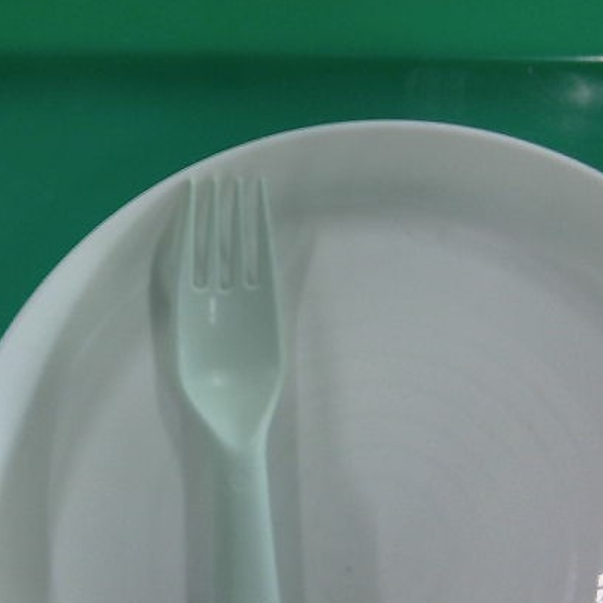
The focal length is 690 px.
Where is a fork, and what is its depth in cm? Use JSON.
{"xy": [227, 309], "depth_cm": 14.8}
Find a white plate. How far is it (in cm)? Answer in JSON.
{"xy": [492, 443], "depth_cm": 15.0}
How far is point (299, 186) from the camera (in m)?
0.147
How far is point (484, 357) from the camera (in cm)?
15.2
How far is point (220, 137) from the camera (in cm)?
16.3
